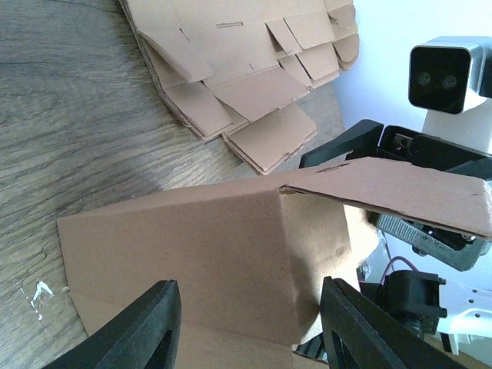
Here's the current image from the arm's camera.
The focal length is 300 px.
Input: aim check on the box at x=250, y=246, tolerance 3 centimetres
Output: yes
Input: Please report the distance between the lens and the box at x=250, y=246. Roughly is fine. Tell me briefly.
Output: The box at x=250, y=246 sits about 9 centimetres away.
